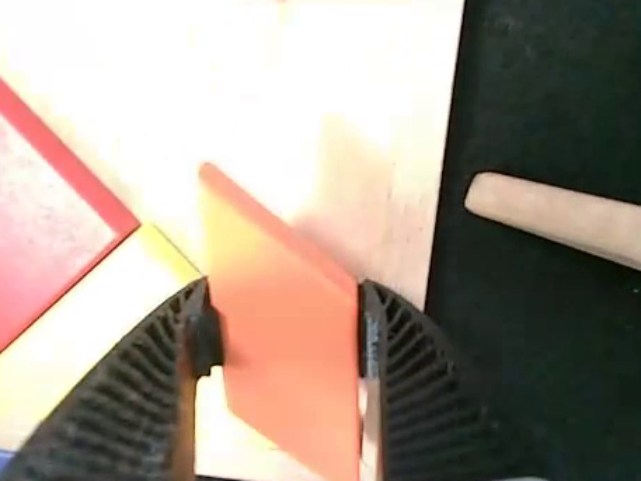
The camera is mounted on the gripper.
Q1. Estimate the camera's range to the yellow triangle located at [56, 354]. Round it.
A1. 15 centimeters.

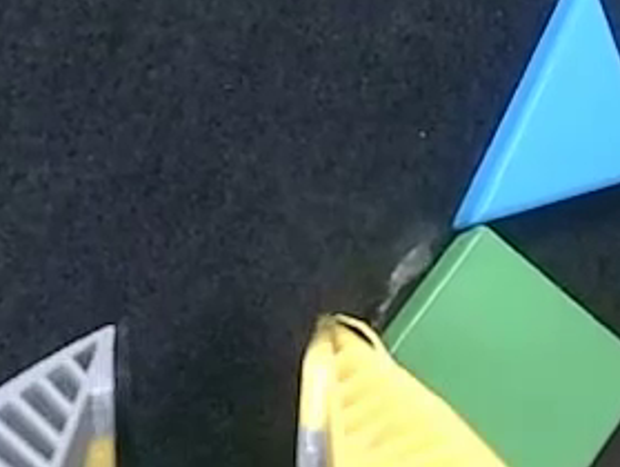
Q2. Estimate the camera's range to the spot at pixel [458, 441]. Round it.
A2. 11 centimeters.

